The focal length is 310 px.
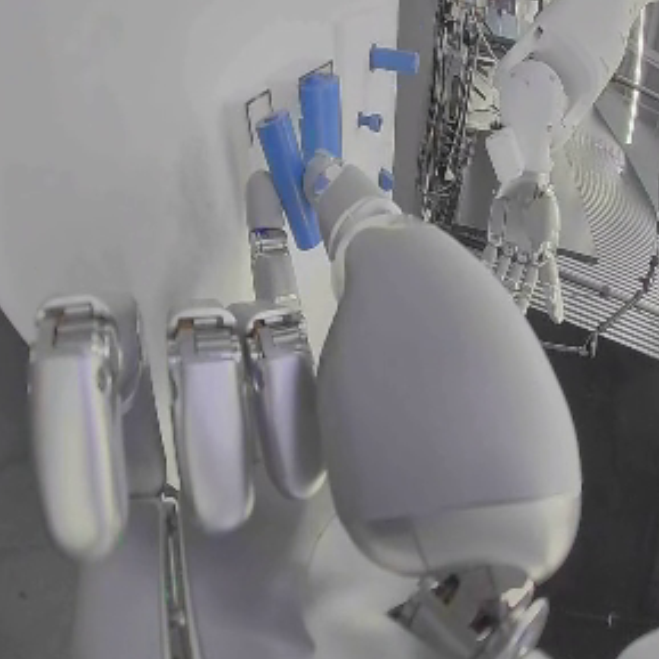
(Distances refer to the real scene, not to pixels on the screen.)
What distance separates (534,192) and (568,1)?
20.1 cm

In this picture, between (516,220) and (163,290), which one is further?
(516,220)

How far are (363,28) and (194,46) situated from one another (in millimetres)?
179

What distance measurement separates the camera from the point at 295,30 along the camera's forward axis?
5.52 inches

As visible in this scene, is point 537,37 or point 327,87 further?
point 537,37

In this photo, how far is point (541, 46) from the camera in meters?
0.242

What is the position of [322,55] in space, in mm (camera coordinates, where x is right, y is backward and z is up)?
(-5, -170, 145)

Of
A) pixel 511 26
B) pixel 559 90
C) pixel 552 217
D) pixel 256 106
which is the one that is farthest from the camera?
pixel 511 26

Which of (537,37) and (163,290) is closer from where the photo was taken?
(163,290)

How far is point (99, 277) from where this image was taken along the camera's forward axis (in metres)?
0.096

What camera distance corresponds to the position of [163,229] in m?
0.116

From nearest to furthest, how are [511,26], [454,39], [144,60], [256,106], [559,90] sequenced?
[144,60] < [256,106] < [559,90] < [454,39] < [511,26]

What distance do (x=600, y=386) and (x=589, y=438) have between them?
187 mm

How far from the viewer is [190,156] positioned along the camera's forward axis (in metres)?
0.114

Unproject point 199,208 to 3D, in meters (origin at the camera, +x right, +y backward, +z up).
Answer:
(-0.060, -0.129, 0.043)

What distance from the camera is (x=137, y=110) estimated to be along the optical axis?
3.39 inches

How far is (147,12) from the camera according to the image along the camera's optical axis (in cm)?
7.3

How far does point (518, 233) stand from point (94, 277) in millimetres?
419

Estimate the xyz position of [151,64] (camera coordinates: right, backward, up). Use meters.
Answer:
(-0.067, -0.083, 0.074)

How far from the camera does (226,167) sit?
0.135m

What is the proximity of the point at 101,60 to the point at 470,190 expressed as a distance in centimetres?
89.8

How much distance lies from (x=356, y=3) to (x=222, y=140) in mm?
167

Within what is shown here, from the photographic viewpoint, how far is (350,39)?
0.192 metres
